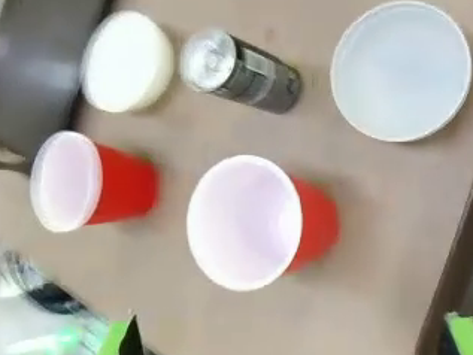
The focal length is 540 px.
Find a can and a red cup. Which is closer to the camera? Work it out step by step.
Can: pixel (221, 64), depth ≈ 40.9 cm
Red cup: pixel (85, 181), depth ≈ 50.9 cm
Comparison: 40.9 < 50.9
Closer: can
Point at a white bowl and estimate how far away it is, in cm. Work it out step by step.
Position in the image: (400, 75)
Opposite edges: (331, 70), (470, 70)
Span in the image = 470 − 331 = 139 px
True span ≈ 11.8 cm
Distance = focal length × true span ÷ span in the image = 540 × 11.8 ÷ 139 = 45.8 cm
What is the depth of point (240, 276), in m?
0.40
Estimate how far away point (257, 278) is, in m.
0.40
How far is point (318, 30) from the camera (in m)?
0.50
